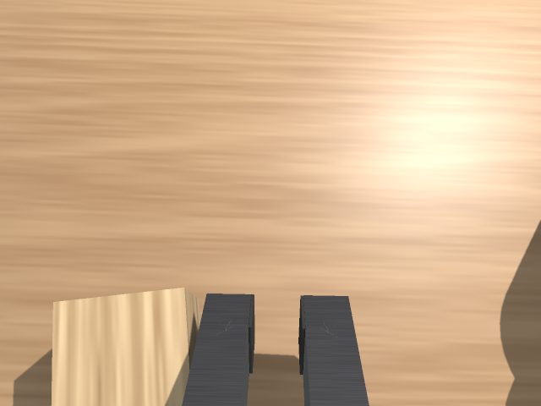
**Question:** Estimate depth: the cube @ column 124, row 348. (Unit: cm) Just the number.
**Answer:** 13.2

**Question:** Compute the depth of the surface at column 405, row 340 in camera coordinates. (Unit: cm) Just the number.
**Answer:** 17.1

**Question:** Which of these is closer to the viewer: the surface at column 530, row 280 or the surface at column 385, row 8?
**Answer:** surface at column 530, row 280

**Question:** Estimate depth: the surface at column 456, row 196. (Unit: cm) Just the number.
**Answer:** 18.8

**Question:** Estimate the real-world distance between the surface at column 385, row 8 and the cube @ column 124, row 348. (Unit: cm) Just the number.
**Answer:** 17.7

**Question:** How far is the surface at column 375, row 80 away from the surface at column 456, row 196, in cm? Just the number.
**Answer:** 5.9

